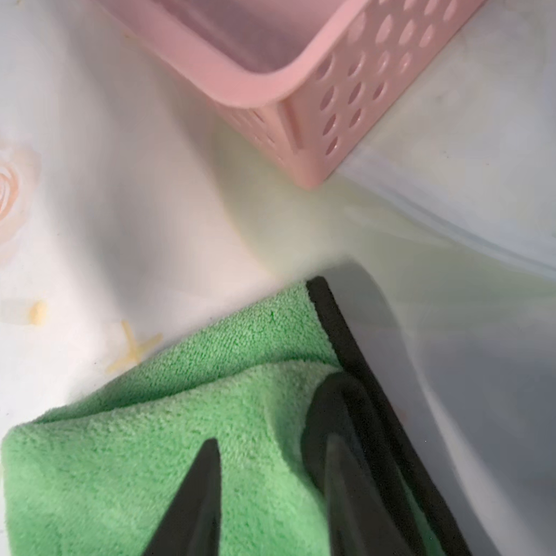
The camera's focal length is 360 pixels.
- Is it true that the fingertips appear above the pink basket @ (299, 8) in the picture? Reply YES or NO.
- NO.
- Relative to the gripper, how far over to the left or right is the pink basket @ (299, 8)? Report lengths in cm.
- That's 1.9 cm to the right.
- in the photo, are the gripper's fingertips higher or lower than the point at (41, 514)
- In the photo, the gripper's fingertips appear higher than the point at (41, 514).
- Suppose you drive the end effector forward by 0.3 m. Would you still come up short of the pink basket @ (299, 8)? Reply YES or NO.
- NO
